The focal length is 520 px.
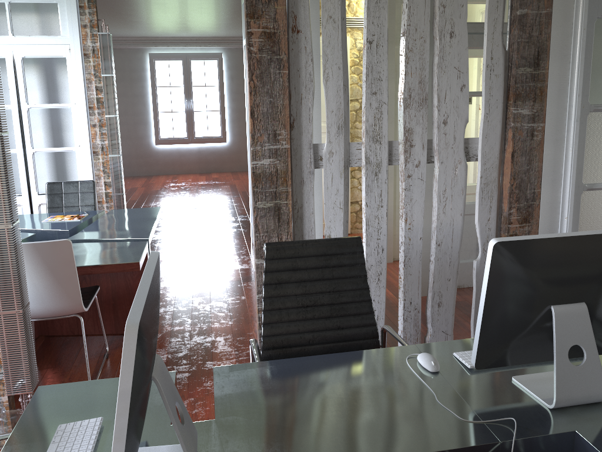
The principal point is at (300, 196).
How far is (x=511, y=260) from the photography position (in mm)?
1408

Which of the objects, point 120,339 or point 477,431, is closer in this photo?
point 477,431

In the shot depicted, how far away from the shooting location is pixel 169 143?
11642 mm

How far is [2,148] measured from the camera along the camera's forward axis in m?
2.22

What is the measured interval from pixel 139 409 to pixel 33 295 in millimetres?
2070

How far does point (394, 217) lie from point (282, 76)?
10.1ft

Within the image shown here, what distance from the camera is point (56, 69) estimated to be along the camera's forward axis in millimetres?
5397

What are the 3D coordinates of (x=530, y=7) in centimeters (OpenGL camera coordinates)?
(108, 89, -246)

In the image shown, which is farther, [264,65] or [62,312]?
[62,312]

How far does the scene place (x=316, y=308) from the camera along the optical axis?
2.16 metres

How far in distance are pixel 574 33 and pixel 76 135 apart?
4479 mm

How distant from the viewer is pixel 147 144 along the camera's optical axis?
11.7m

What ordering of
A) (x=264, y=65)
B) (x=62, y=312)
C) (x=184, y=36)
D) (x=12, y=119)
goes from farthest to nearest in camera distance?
(x=184, y=36)
(x=12, y=119)
(x=62, y=312)
(x=264, y=65)

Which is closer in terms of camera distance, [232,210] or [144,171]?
[232,210]

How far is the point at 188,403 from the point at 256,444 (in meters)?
1.64

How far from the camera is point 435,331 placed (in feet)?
8.92

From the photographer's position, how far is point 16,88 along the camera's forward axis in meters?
5.04

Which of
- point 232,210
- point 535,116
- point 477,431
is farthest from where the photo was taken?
point 232,210

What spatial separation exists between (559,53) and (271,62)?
4.62 feet

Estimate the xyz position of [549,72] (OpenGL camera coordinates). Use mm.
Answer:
(1213, 607, -2535)

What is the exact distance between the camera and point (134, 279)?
3.60 m

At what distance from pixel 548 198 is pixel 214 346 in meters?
2.24

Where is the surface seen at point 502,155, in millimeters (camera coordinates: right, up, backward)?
(1018, 211, -2632)
